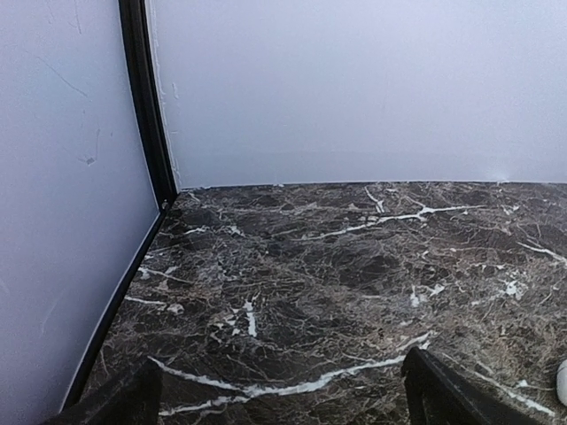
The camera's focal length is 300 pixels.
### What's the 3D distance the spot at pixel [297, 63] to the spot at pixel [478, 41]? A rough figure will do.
30 centimeters

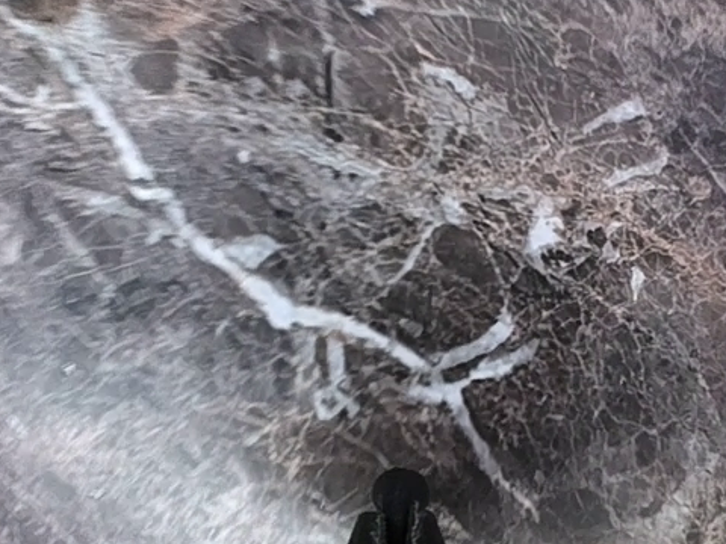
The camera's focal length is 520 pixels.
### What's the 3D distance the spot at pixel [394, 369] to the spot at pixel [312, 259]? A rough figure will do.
3 centimeters

